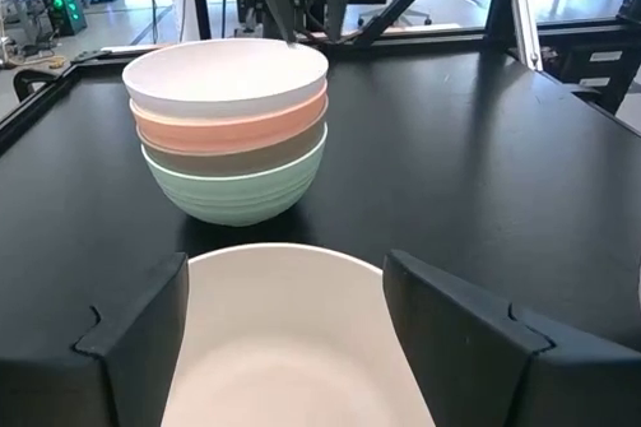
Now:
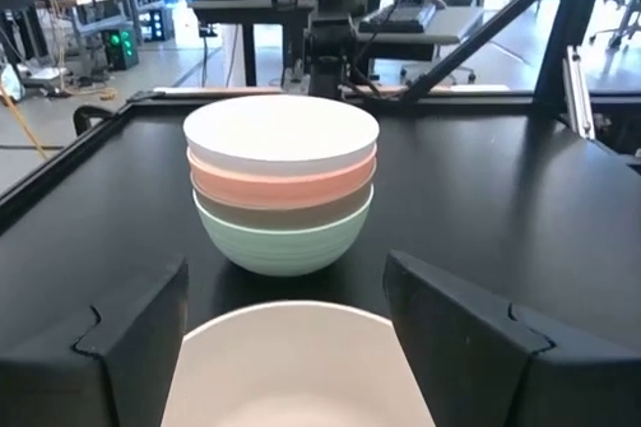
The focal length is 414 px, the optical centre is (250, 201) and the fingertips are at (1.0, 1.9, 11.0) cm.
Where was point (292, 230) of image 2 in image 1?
[248, 173]
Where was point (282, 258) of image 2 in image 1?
[241, 203]
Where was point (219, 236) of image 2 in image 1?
[172, 188]
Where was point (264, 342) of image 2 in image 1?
[228, 285]
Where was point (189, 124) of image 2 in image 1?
[129, 73]
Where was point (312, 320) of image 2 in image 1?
[281, 263]
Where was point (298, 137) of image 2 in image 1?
[249, 79]
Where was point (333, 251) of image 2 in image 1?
[293, 192]
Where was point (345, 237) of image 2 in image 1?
[304, 176]
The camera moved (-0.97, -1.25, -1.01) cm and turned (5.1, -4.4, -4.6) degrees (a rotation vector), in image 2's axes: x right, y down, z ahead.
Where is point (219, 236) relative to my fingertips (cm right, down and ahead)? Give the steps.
In image 1: (172, 188)
Lens distortion: small
Without the rotation = (172, 188) rotated by (-5.1, 4.4, 4.6) degrees = (204, 220)
Disparity in y = 220 - 236 = -16 px
Pixels from centre = 220 - 201 = 19 px
Depth = (focal length * move down - pixels from centre * move ahead) / disparity = (414 * (-1.25) - 19 * (-1.01)) / (-16) = (-517.5 - (-19.19)) / (-16) = -498.31 / (-16) = 31.1 cm
Right of the camera = (x - centre x) * depth / focal length = (219 - 250) * 31.1 / 414 = -2.3 cm
Down from the camera = (y - centre y) * depth / focal length = (236 - 201) * 31.1 / 414 = 2.6 cm
From the fingertips = (right, down, depth) - fingertips = (-2.3, 2.6, 31.1) - (1.0, 1.9, 11.0) = (-3.3, 0.7, 20.1) cm
If I closed now, would that point be between the fingertips? no
